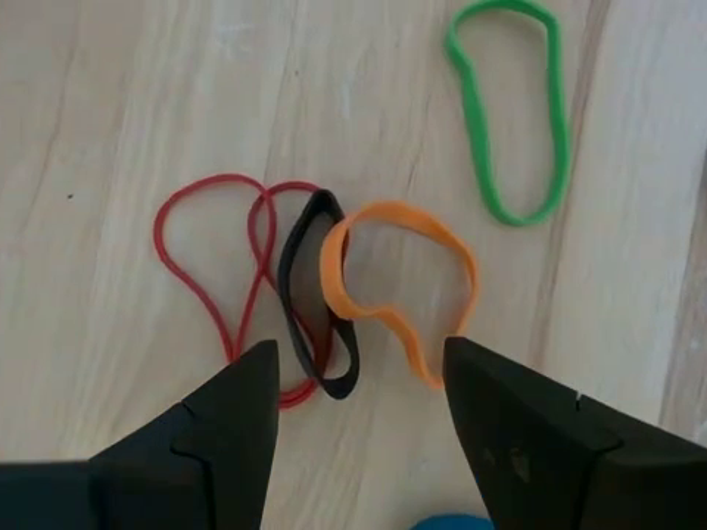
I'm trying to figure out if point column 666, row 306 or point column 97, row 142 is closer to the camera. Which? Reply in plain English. Of the two, point column 666, row 306 and point column 97, row 142, the one nearest the camera is point column 97, row 142.
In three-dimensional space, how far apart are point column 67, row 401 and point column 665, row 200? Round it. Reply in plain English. The distance of point column 67, row 401 from point column 665, row 200 is about 0.21m.
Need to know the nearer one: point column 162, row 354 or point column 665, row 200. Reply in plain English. In the depth comparison of point column 162, row 354 and point column 665, row 200, the closer one is point column 162, row 354.
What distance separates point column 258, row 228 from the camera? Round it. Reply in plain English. The photo places point column 258, row 228 at a depth of 0.15m.
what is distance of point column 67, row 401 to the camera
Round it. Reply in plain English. The distance from the camera to point column 67, row 401 is 0.14m.
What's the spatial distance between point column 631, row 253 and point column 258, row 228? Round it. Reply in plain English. As the crow flies, point column 631, row 253 to point column 258, row 228 is 0.13m.
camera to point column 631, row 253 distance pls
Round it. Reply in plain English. Looking through the camera, point column 631, row 253 is about 0.17m away.
